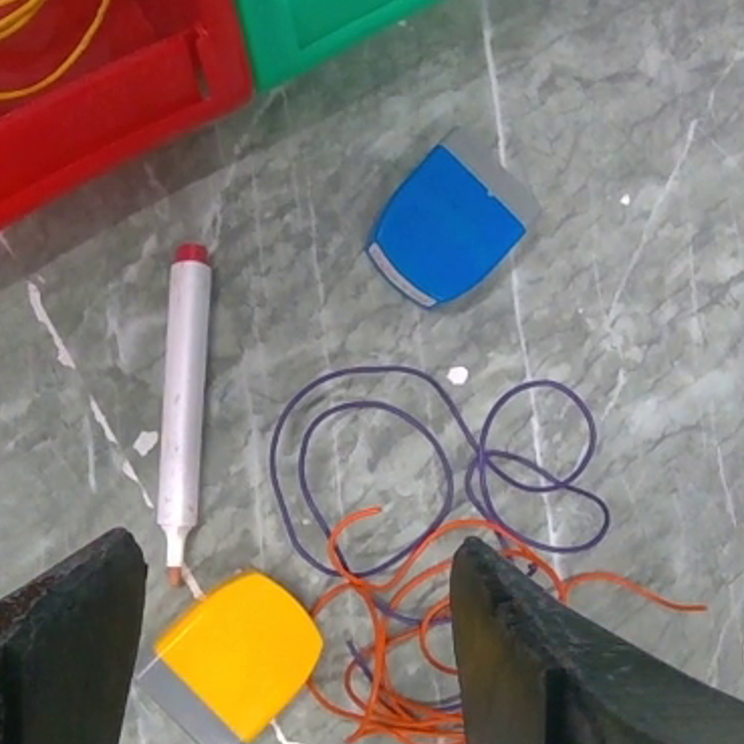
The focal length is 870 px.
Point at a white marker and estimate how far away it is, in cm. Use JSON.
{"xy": [192, 277], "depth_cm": 28.5}
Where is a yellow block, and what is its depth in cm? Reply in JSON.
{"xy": [240, 650], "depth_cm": 27.3}
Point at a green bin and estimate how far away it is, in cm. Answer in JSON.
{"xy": [317, 1], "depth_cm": 26.3}
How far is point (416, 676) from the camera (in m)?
0.307
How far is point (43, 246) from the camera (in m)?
0.285
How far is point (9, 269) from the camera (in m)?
0.282
